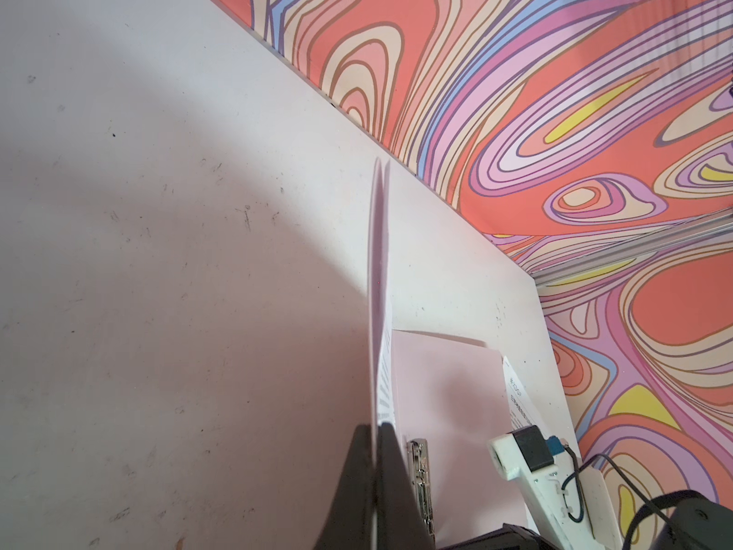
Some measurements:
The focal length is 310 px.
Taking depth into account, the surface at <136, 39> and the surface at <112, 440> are 26 centimetres apart.
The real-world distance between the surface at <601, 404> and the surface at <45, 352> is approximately 95 centimetres.
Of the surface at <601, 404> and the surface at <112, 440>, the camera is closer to the surface at <112, 440>.
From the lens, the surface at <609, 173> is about 58 centimetres away.
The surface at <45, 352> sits 15 centimetres from the camera.
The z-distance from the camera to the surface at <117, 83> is 21 centimetres.
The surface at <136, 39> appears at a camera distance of 23 centimetres.
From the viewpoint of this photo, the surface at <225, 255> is 23 centimetres away.
